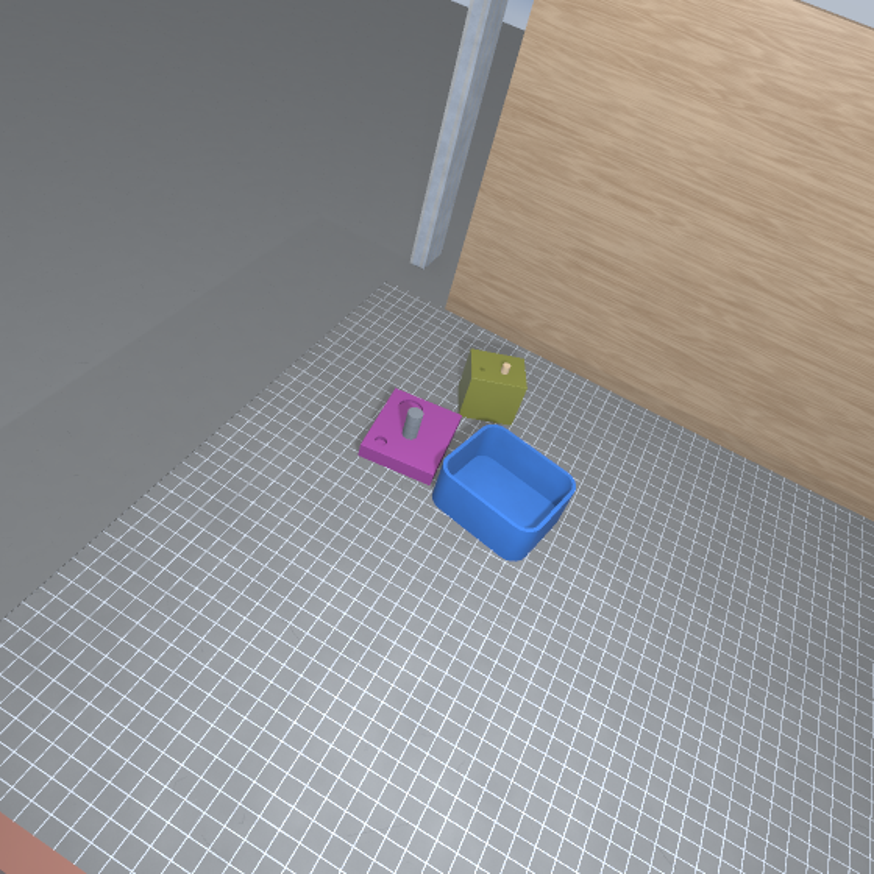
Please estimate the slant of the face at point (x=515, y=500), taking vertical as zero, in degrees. 90°
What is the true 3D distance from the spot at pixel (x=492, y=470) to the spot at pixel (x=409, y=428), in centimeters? 11.2 cm
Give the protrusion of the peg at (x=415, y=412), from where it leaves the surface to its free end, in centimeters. 3.5 cm
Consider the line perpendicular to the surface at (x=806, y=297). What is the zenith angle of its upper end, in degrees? 90°
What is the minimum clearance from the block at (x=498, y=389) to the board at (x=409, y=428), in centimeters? 1.6 cm
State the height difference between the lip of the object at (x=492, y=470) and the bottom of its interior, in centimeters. 4.9 cm
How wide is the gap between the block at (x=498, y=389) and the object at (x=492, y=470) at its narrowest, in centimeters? 5.9 cm
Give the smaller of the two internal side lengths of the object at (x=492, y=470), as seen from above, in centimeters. 10.0 cm
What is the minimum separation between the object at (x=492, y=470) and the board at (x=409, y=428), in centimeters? 0.6 cm
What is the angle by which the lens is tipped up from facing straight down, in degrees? 45°
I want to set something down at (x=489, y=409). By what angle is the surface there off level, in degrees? 90°
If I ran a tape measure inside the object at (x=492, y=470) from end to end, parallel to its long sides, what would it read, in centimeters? 11.7 cm
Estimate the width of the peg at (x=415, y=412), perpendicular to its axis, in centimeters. 1.8 cm
